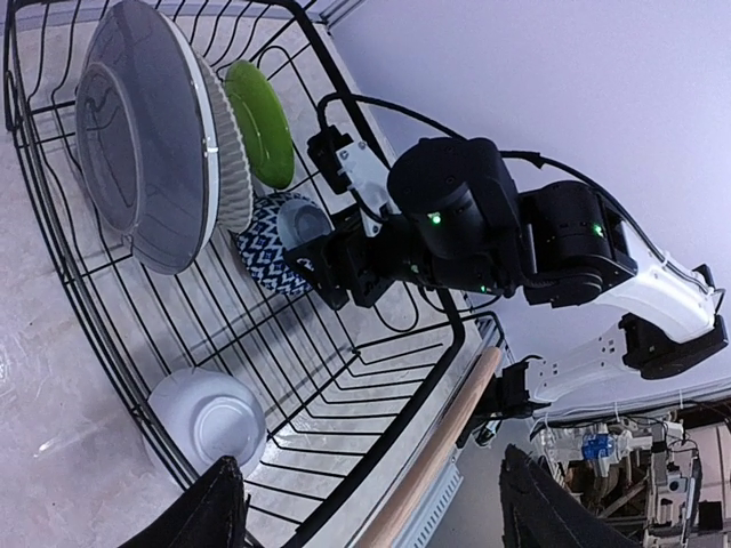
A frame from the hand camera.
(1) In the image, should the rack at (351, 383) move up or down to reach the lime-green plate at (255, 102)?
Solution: Up.
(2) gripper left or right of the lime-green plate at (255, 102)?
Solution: Right.
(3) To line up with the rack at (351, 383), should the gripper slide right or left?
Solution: Left.
